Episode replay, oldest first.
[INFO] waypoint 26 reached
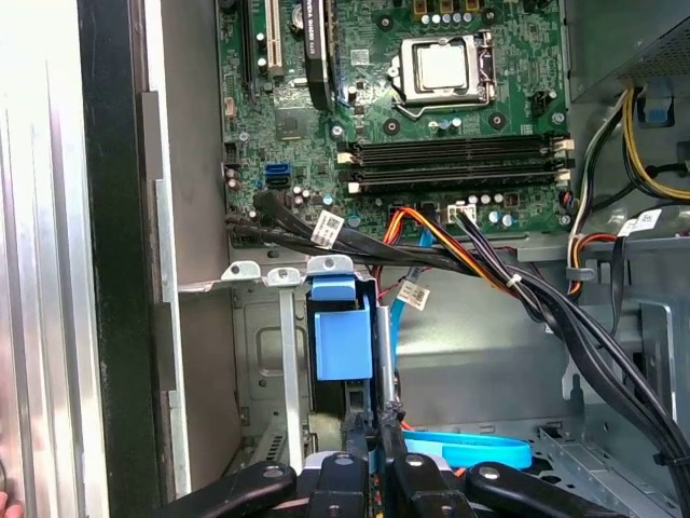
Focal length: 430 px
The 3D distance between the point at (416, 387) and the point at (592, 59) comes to 259 mm.
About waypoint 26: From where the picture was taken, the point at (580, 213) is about 293 mm away.
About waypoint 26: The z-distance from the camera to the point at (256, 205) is 269 mm.
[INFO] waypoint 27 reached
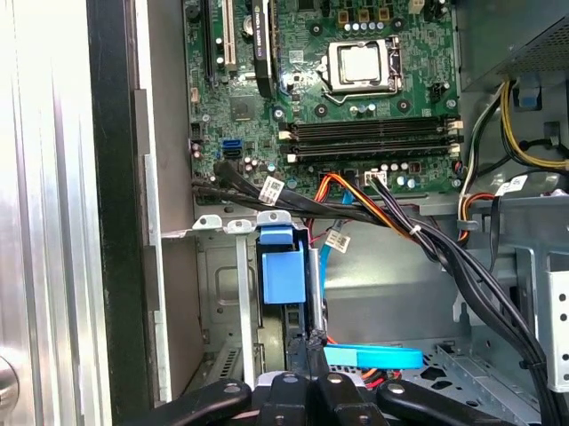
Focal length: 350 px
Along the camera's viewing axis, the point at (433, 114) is 319 mm out.
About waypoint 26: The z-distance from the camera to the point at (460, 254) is 251 mm.
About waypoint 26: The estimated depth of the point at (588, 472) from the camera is 251 mm.
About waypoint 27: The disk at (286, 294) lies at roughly 180 mm from the camera.
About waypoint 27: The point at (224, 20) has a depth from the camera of 312 mm.
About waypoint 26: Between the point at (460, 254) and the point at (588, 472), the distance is 151 mm.
